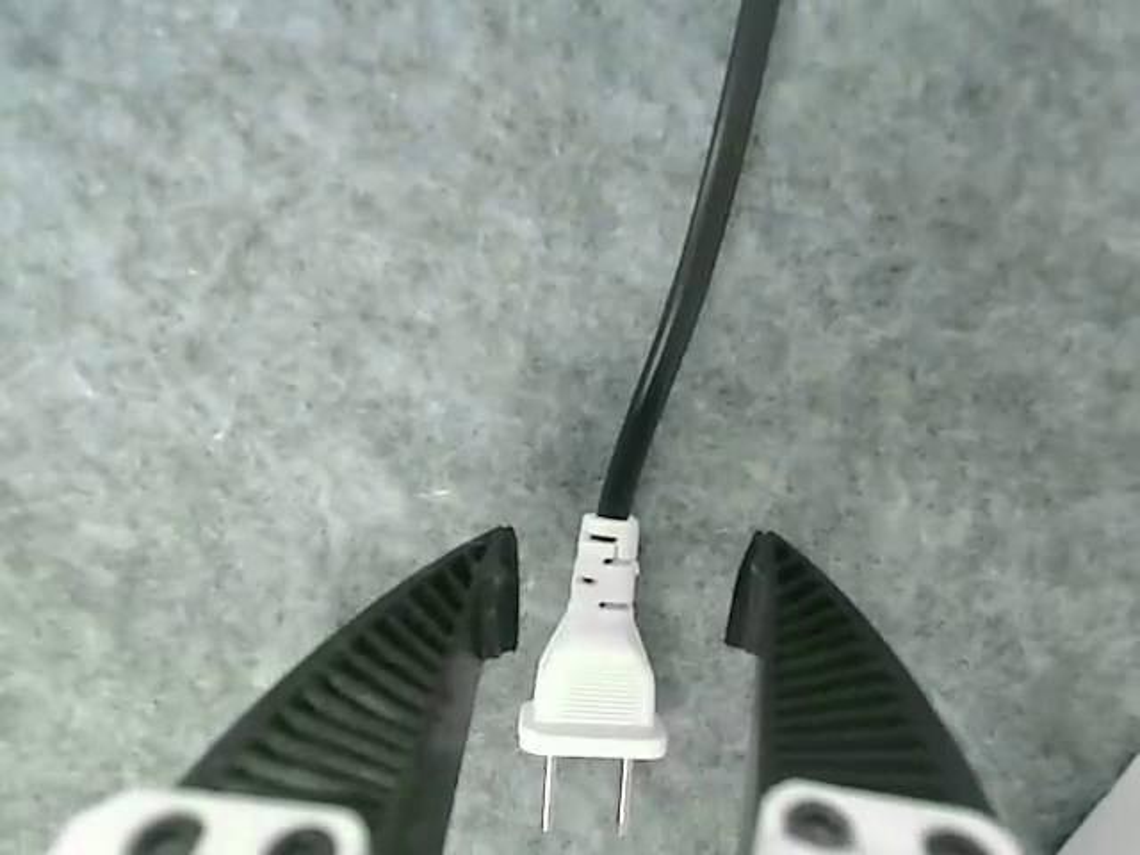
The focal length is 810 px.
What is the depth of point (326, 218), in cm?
12.7
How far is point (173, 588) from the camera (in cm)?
13.7
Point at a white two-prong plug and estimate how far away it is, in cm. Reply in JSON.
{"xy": [592, 708], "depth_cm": 13.0}
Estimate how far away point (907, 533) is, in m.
0.139
